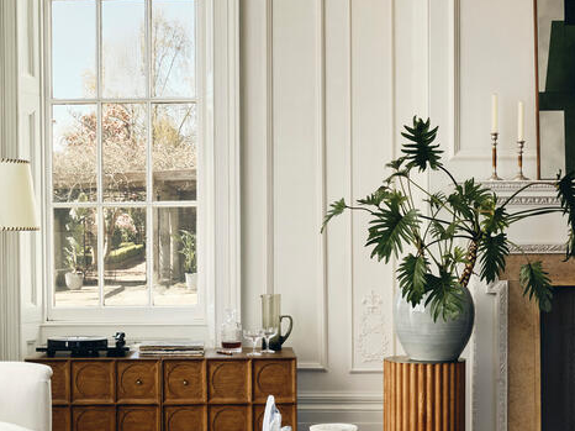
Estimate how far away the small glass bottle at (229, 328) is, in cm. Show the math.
Edge pixels: (231, 309), (231, 352)
Actual span ≈ 19.6 cm
Span in the image = 352 - 309 = 43 px
Focal length ≈ 990 px
Distance = focal length * actual span / span in the image = 990 * 19.6 / 43 = 451.3 cm
